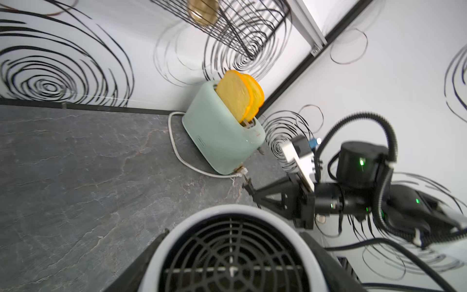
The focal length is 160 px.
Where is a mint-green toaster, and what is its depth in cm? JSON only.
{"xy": [226, 142], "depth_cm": 43.7}
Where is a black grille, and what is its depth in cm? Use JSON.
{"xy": [232, 253], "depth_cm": 7.2}
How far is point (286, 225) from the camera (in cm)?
7.8
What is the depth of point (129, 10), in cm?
30.4
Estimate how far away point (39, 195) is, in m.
0.255
